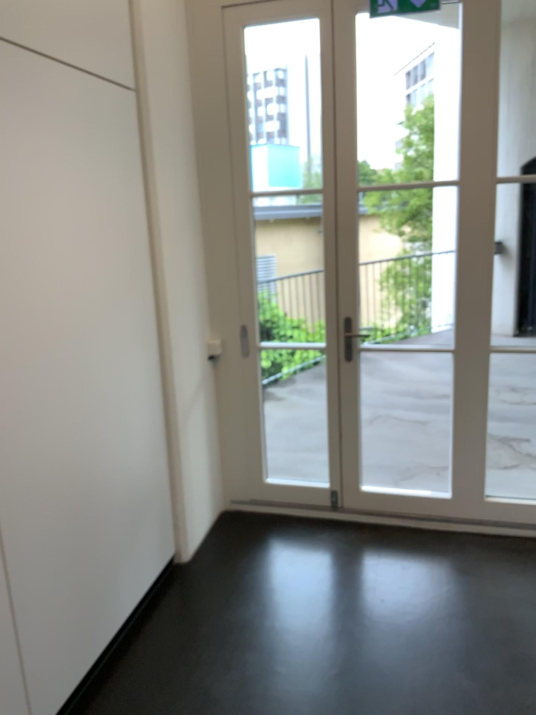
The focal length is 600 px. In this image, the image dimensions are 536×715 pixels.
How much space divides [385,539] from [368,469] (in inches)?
31.9

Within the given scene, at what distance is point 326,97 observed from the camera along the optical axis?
2.80 meters

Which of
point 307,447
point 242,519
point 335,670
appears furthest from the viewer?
point 307,447

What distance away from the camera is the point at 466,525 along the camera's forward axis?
10.0 ft

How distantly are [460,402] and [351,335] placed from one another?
62 cm

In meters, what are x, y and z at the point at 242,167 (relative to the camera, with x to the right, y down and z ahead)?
(-0.12, -0.91, 3.00)

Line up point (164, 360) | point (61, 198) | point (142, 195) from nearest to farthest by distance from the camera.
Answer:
point (61, 198), point (142, 195), point (164, 360)

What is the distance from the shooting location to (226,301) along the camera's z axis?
10.3ft

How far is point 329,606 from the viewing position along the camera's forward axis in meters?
2.54

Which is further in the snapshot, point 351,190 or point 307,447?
point 307,447

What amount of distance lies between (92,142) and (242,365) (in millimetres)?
1450

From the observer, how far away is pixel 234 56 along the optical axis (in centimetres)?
288

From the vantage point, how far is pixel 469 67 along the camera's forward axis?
263cm

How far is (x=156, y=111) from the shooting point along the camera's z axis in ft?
8.53

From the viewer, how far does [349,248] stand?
2947 mm

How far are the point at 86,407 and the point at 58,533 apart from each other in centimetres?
43

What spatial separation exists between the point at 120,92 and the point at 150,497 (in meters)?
1.67

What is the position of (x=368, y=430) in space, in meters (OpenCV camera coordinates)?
(0.73, 0.58, 4.35)

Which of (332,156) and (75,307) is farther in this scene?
(332,156)

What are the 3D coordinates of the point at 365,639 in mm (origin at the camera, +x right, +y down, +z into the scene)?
(383, 1122, 2334)

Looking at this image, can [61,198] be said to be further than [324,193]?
No

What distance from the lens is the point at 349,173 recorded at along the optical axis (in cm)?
286

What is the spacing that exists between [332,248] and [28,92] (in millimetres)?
1561
